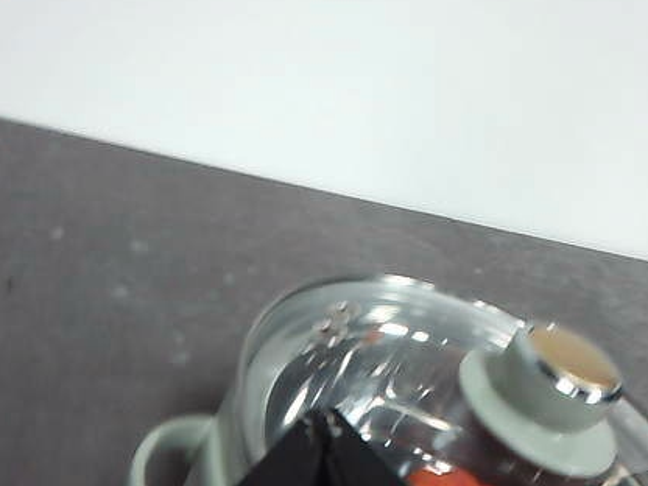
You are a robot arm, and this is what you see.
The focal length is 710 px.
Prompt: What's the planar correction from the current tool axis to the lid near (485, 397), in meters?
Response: right: 0.065m and down: 0.068m

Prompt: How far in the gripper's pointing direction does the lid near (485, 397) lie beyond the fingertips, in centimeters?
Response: about 13.5cm

